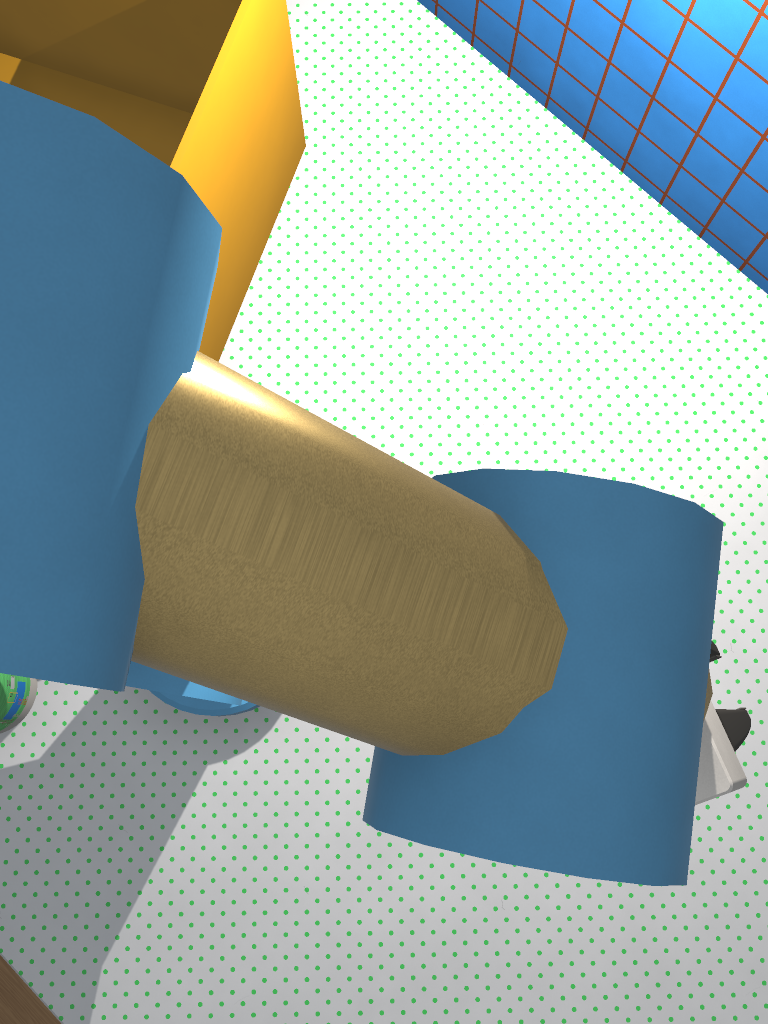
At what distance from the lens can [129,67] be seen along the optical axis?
2.581 ft

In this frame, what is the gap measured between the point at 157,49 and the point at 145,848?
1.907 ft

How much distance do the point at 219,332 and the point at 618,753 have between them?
55.2 centimetres

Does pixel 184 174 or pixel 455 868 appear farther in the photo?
pixel 455 868

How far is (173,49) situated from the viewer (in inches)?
29.24

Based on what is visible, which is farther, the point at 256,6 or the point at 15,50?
the point at 15,50

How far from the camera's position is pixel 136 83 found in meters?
0.806

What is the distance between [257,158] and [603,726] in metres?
0.547

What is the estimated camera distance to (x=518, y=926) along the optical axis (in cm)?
69.4

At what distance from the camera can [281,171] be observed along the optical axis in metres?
0.774

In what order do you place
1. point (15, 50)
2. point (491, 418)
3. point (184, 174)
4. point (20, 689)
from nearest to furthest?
point (184, 174) → point (20, 689) → point (491, 418) → point (15, 50)

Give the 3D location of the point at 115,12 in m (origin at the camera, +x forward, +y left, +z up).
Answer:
(0.723, 0.193, 0.358)

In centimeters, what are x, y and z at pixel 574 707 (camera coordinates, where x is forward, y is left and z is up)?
(27.9, -5.3, -5.4)

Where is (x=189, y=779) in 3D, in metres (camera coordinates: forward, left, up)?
(0.715, 0.138, -0.190)

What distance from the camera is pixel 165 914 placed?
2.285 ft

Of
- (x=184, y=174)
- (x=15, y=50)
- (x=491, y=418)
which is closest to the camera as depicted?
(x=184, y=174)

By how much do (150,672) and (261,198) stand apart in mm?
400

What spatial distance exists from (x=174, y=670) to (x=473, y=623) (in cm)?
7.8

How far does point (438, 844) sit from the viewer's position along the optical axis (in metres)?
0.280

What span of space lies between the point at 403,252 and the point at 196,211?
1.942 feet

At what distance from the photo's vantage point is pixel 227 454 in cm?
22.7

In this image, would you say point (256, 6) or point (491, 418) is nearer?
point (256, 6)

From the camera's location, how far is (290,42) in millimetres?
692
